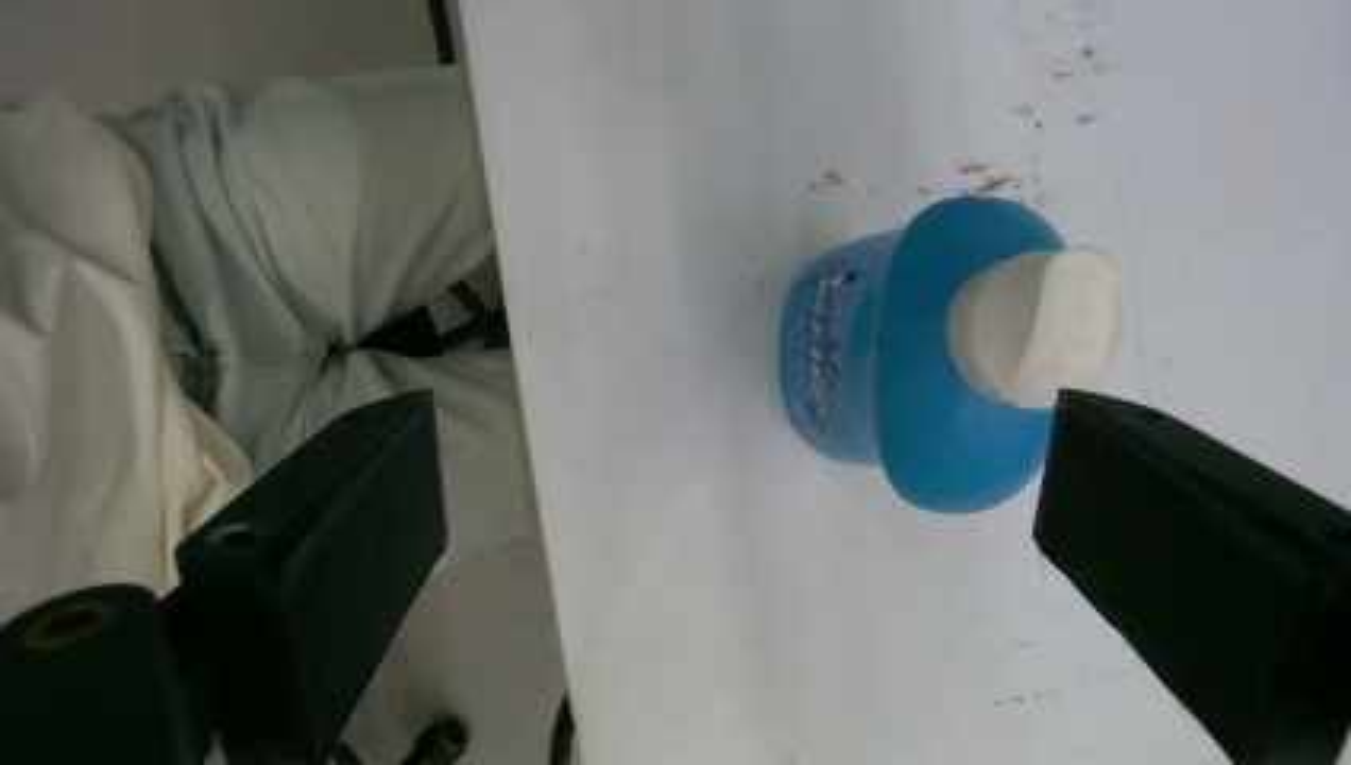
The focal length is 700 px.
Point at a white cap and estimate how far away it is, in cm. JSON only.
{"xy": [1033, 307], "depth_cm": 13.6}
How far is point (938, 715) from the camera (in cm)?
34.1
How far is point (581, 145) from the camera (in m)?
0.326
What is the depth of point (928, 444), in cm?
17.0
